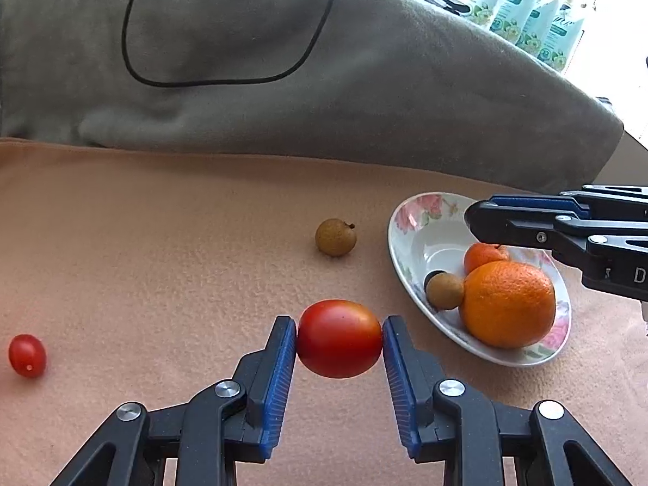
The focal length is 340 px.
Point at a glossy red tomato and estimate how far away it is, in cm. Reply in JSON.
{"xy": [339, 338], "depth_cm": 11.1}
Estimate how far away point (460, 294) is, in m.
0.206
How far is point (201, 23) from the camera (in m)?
0.200
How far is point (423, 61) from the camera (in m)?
0.258
